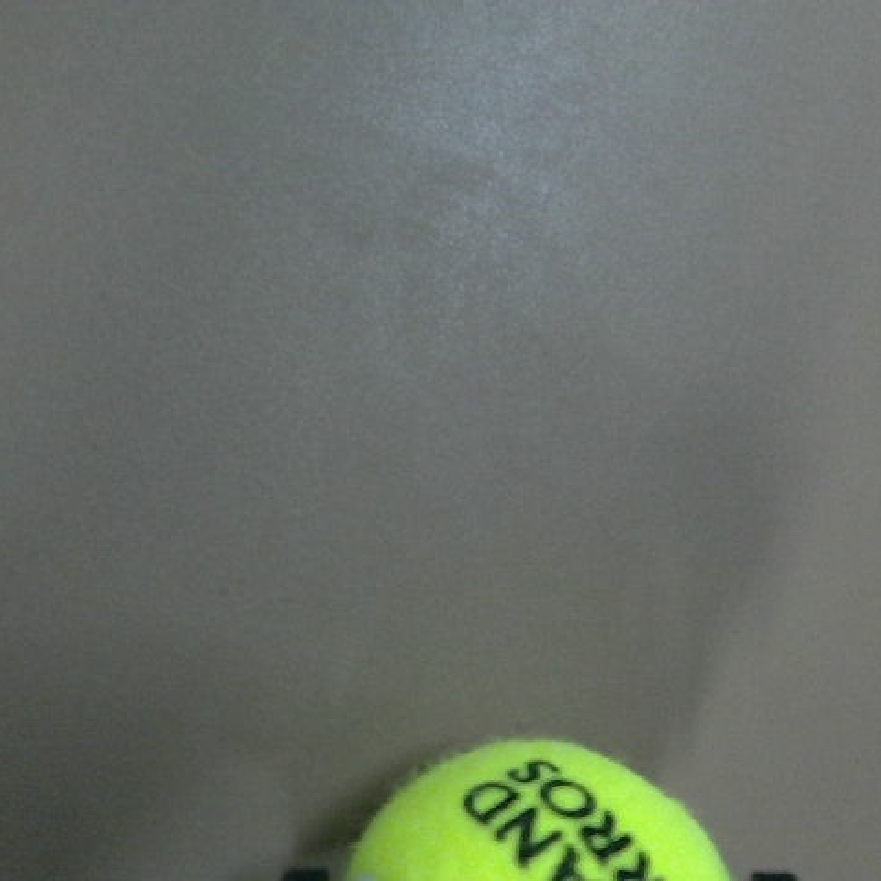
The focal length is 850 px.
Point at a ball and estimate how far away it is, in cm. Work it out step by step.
Location: (511, 808)
Endpoints: (380, 810), (687, 810)
Size in the image = 687 - 380 = 307 px
Physical size ≈ 5.1 cm
Distance = focal length × physical size / size in the image = 850 × 5.1 / 307 = 14.1 cm
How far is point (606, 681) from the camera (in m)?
0.181
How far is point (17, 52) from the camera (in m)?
0.152
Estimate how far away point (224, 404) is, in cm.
16.1
